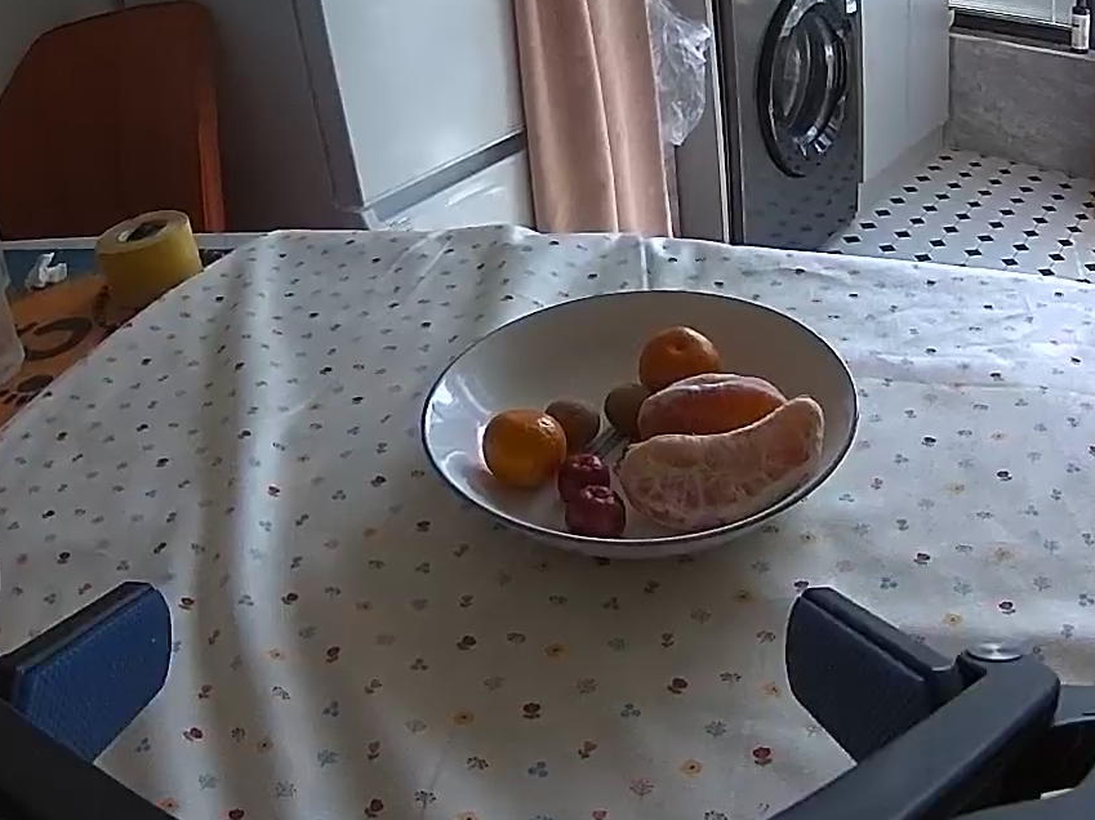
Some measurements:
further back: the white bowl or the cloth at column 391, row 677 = The white bowl.
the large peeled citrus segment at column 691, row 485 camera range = 15.8 inches.
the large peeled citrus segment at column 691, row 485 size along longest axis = 3.4 inches.
